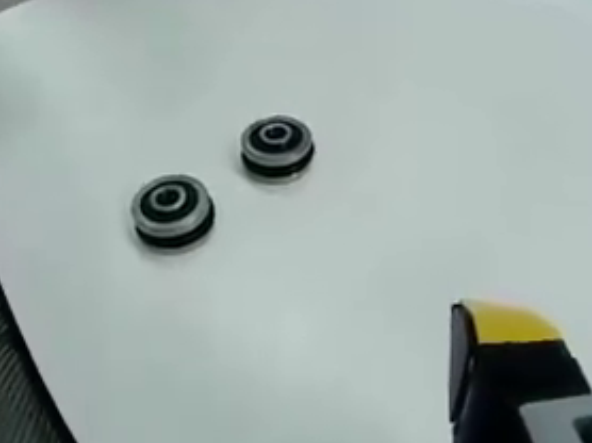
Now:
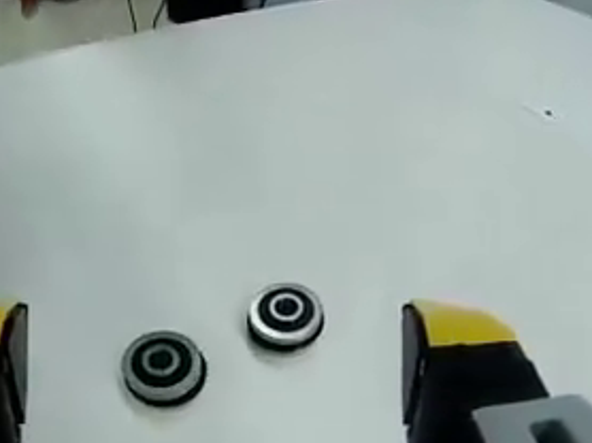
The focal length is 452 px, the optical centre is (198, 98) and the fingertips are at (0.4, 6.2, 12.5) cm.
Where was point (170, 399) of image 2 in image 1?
[181, 235]
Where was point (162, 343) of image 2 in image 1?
[167, 185]
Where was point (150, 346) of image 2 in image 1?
[155, 189]
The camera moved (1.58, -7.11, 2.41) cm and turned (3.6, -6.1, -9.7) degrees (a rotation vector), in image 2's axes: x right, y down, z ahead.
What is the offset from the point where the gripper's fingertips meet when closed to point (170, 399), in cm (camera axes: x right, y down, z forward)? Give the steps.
Match in image 1: (181, 235)
Lens distortion: too large to triangulate
Depth ≈ 18.9 cm
Right of the camera ≈ -1.4 cm
Down from the camera ≈ 15.0 cm
From the fingertips = (right, down, depth) − fingertips = (-1.4, 15.0, 18.9) − (0.4, 6.2, 12.5) = (-1.8, 8.8, 6.4) cm
Is that point where the fingertips would close? no
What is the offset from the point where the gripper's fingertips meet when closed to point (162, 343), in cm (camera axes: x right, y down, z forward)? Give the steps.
Match in image 1: (167, 185)
Lens distortion: too large to triangulate
Depth ≈ 21.4 cm
Right of the camera ≈ -1.9 cm
Down from the camera ≈ 13.0 cm
From the fingertips = (right, down, depth) − fingertips = (-1.9, 13.0, 21.4) − (0.4, 6.2, 12.5) = (-2.3, 6.8, 8.9) cm
Is that point where the fingertips would close? no
